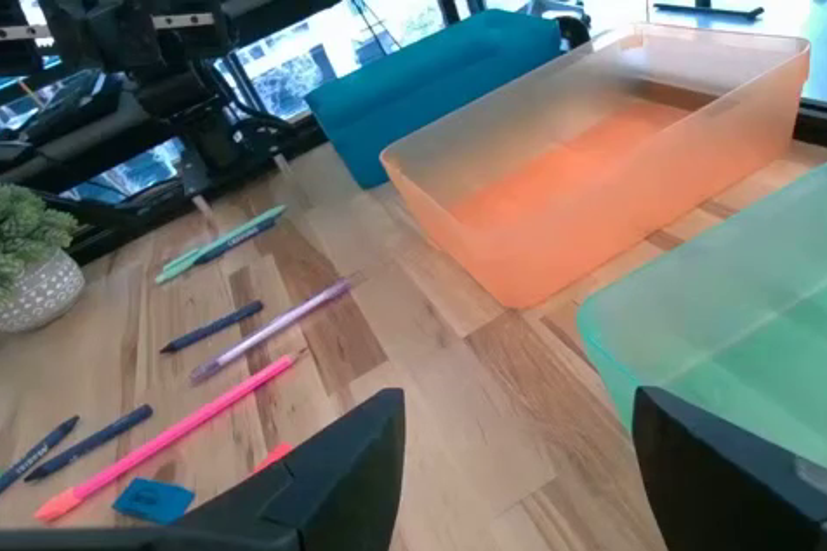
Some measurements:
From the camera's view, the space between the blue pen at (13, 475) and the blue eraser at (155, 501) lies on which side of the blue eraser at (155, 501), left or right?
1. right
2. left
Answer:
2
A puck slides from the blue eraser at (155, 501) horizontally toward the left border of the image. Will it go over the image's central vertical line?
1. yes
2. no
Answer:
2
